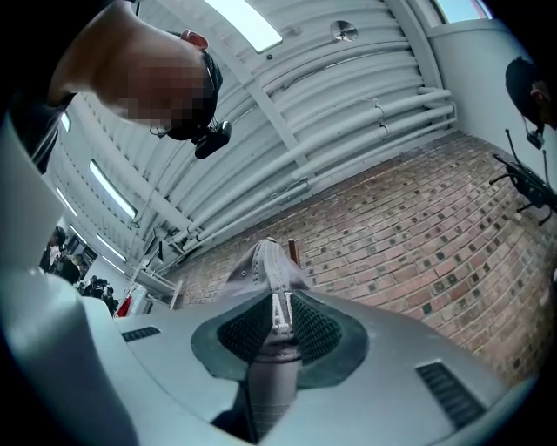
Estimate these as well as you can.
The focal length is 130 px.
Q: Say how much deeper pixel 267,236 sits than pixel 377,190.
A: I'd say 15.3 inches.
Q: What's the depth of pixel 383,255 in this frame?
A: Approximately 21.5 inches.
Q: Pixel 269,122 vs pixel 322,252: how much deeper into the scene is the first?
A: About 12.7 inches further away.
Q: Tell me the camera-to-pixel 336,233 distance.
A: The depth is 31.9 inches.
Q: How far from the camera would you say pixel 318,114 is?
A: The camera is 41.1 inches from pixel 318,114.
